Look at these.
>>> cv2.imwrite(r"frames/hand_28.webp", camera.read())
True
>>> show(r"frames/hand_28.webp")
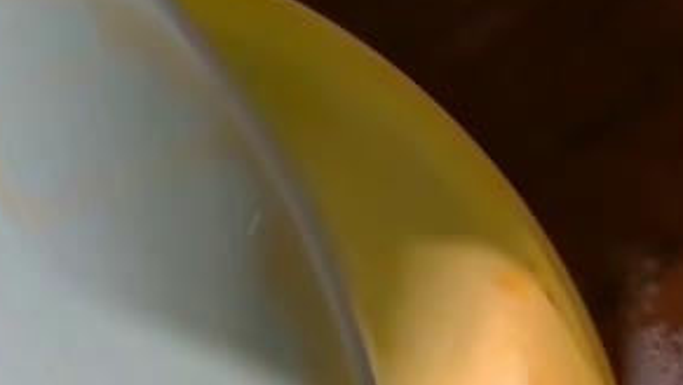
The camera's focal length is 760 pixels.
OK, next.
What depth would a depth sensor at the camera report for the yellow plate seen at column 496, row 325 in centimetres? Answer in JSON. {"estimate_cm": 12.2}
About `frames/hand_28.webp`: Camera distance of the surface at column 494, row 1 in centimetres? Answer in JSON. {"estimate_cm": 11.5}
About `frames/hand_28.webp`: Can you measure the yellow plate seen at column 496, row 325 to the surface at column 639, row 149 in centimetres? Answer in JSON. {"estimate_cm": 3.6}
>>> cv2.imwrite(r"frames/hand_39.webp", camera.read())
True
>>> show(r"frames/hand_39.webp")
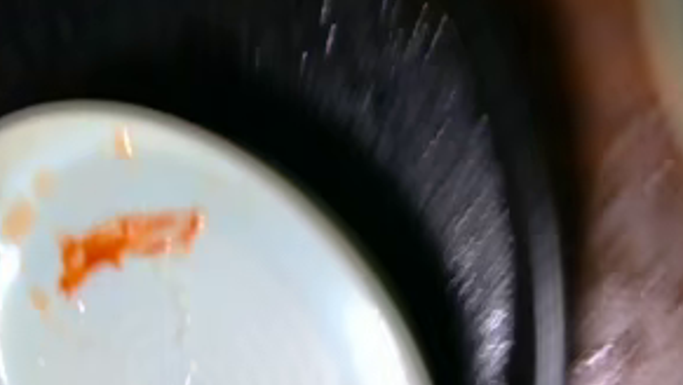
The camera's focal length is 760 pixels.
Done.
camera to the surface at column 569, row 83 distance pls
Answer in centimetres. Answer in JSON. {"estimate_cm": 17.0}
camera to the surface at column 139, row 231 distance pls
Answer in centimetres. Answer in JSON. {"estimate_cm": 23.1}
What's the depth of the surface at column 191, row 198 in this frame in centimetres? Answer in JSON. {"estimate_cm": 21.8}
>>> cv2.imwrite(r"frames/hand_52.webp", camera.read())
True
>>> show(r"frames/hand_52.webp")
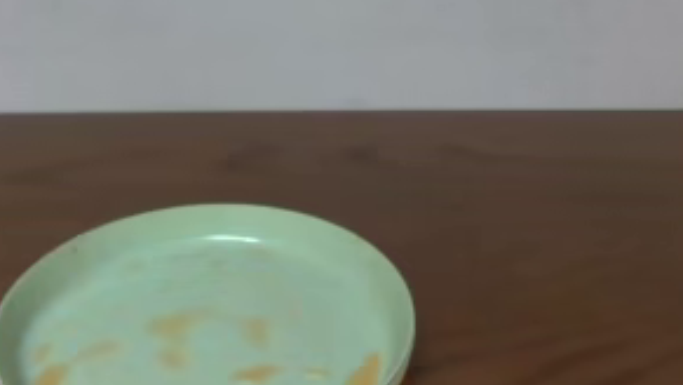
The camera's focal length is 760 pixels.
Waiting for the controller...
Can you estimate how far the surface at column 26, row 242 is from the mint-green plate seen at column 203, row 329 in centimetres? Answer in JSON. {"estimate_cm": 14.4}
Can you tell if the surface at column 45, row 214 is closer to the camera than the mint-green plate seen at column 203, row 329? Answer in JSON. {"estimate": false}
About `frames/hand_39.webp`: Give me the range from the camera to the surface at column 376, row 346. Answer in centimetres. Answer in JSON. {"estimate_cm": 20.6}
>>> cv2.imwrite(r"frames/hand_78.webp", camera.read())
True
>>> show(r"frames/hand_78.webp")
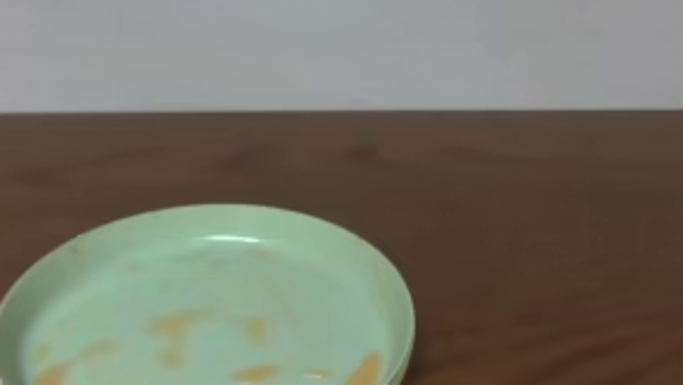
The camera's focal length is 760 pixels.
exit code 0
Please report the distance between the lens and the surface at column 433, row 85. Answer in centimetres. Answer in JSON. {"estimate_cm": 62.5}
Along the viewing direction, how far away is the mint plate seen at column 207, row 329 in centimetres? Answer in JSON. {"estimate_cm": 35.9}
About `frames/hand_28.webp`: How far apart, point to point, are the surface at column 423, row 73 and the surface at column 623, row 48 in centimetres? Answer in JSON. {"estimate_cm": 3.0}
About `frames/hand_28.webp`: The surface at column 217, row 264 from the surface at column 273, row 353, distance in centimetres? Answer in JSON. {"estimate_cm": 1.7}
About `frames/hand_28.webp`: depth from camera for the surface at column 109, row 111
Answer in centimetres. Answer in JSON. {"estimate_cm": 11.8}
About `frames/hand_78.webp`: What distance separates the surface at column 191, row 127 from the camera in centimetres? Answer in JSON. {"estimate_cm": 58.2}
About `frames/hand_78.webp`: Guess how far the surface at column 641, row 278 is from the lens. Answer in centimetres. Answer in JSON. {"estimate_cm": 43.4}
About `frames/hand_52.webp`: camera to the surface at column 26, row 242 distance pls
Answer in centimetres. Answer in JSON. {"estimate_cm": 43.9}
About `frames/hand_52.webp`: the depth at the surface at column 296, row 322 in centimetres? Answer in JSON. {"estimate_cm": 36.5}
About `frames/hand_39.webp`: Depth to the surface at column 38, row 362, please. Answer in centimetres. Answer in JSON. {"estimate_cm": 26.8}
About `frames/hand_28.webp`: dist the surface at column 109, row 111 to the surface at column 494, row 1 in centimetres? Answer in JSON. {"estimate_cm": 6.1}
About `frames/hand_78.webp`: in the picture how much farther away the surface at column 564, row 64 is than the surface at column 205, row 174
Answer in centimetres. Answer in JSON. {"estimate_cm": 11.1}
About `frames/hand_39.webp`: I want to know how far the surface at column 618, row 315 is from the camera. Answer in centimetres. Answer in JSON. {"estimate_cm": 18.1}
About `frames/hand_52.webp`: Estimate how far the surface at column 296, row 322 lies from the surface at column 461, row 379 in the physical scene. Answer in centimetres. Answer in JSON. {"estimate_cm": 8.2}
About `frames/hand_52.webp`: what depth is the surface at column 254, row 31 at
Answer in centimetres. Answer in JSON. {"estimate_cm": 58.6}
